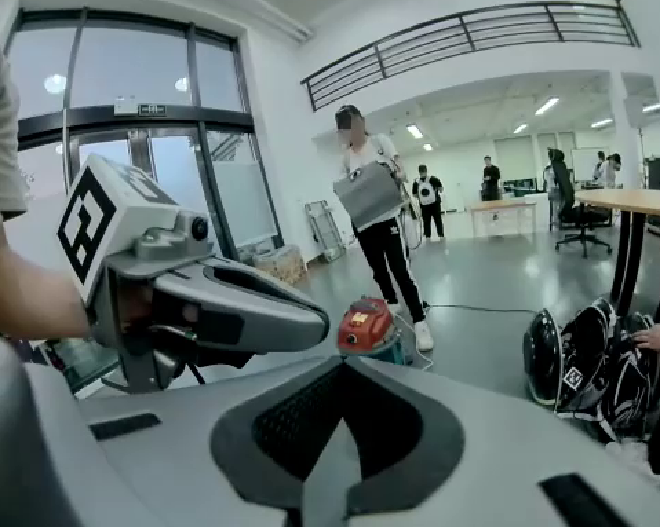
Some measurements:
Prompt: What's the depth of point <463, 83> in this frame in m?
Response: 2.09 metres

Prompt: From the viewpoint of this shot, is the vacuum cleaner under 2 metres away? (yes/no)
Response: yes

